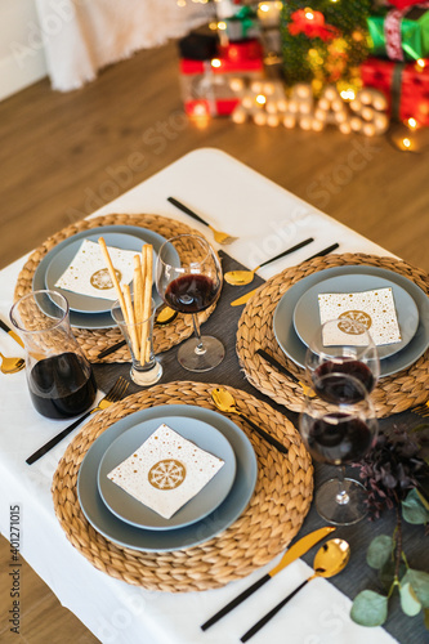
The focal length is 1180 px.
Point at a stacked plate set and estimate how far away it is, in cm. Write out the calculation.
Pixel: (191, 514)
Opposite edges: (80, 502), (255, 457)
Size in pixels = sqrt((255 - 80)**2 + (502 - 457)**2) = 181 px
Real size ~ 26.1 cm
Depth = focal length * real size / size in pixels = 1180 * 26.1 / 181 = 170.2 cm
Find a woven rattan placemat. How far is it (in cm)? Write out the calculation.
Pixel: (229, 544)
Opposite edges: (59, 520), (312, 484)
Size in pixels = sqrt((312 - 59)**2 + (520 - 484)**2) = 256 px
Real size ~ 36.4 cm
Depth = focal length * real size / size in pixels = 1180 * 36.4 / 256 = 167.8 cm
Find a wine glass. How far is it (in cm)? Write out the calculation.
Pixel: (339, 447)
Opposite edges: (336, 374), (342, 524)
Size in pixels = sqrt((342 - 336)**2 + (524 - 374)**2) = 150 px
Real size ~ 20.5 cm
Depth = focal length * real size / size in pixels = 1180 * 20.5 / 150 = 161.3 cm
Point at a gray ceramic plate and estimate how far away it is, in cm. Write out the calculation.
Pixel: (178, 533)
Opposite edges: (81, 506), (255, 463)
Size in pixels = sqrt((255 - 81)**2 + (506 - 463)**2) = 179 px
Real size ~ 25.7 cm
Depth = focal length * real size / size in pixels = 1180 * 25.7 / 179 = 169.4 cm
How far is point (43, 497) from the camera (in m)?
1.78
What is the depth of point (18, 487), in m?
1.81
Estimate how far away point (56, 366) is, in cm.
185.1
